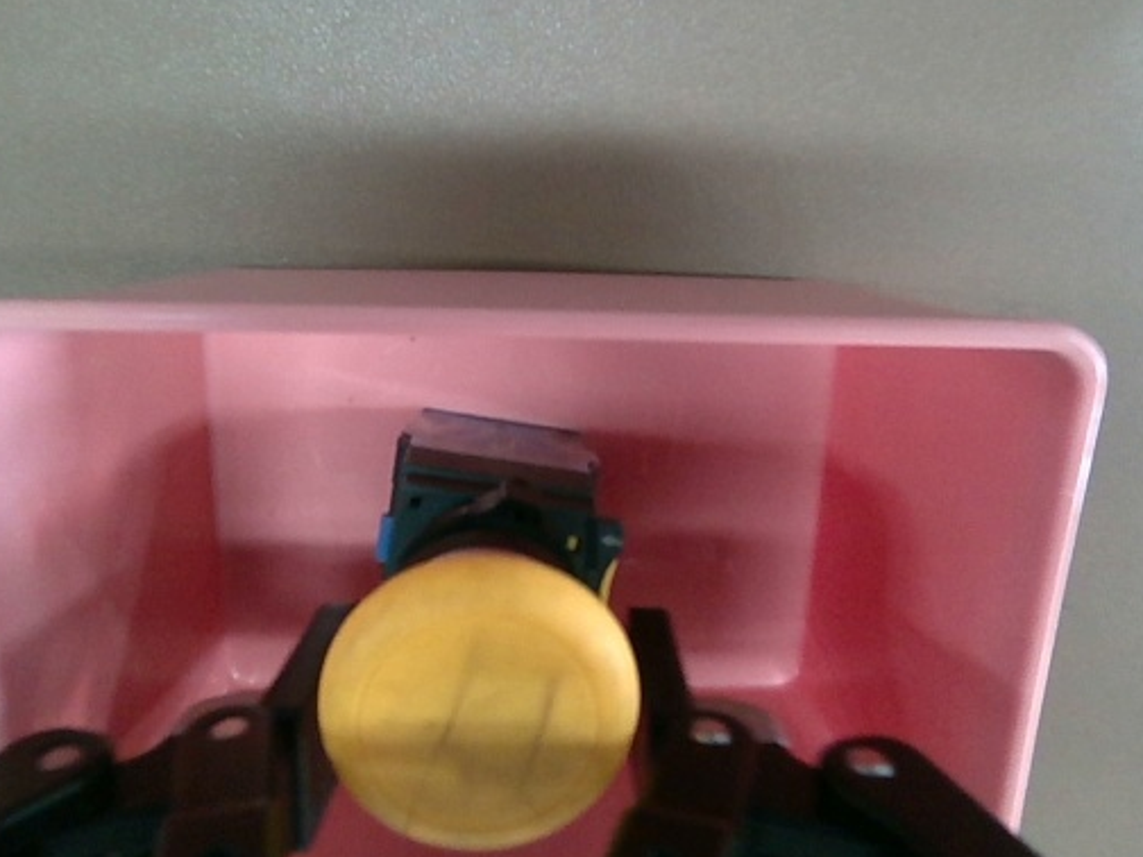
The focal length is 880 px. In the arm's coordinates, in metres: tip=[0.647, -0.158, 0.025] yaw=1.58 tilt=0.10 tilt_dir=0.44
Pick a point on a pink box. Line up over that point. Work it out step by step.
Pink box: at (75, 470)
Where the gripper would land: (499, 658)
Offset right in the picture ≈ -0.061 m
Offset up in the picture ≈ 0.049 m
Picture right, in the arm's axes = (cos(yaw), sin(yaw)) = (cos(1.58), sin(1.58)) = (-0.009, 1.000)
Picture up, in the arm's axes = (-sin(yaw), cos(yaw)) = (-1.000, -0.009)
Move = offset right × picture right + offset up × picture up = -0.061 × (-0.009, 1.000) + 0.049 × (-1.000, -0.009) = (-0.048, -0.061) m
Goal = tip + move = (0.647, -0.158) + (-0.048, -0.061) = (0.599, -0.219) m
Distance to move = √((-0.048)² + (-0.061)²) = 0.078 m
Already lined up (within 0.02 m)? 0.078 ≥ 0.02, so no
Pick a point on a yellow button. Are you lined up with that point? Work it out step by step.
Yellow button: at (477, 699)
Where the gripper would land: (499, 658)
Offset right in the picture ≈ -0.002 m
Offset up in the picture ≈ 0.026 m, ignoring height (the point only appears below the landing spot because of the viewpoint)
Picture right, in the arm's axes = (cos(yaw), sin(yaw)) = (cos(1.58), sin(1.58)) = (-0.009, 1.000)
Picture up, in the arm's axes = (-sin(yaw), cos(yaw)) = (-1.000, -0.009)
Move = offset right × picture right + offset up × picture up = -0.002 × (-0.009, 1.000) + 0.026 × (-1.000, -0.009) = (-0.026, -0.002) m
Goal = tip + move = (0.647, -0.158) + (-0.026, -0.002) = (0.621, -0.160) m
Distance to move = √((-0.026)² + (-0.002)²) = 0.026 m
Lined up (within 0.02 m)? 0.026 ≥ 0.02, so no
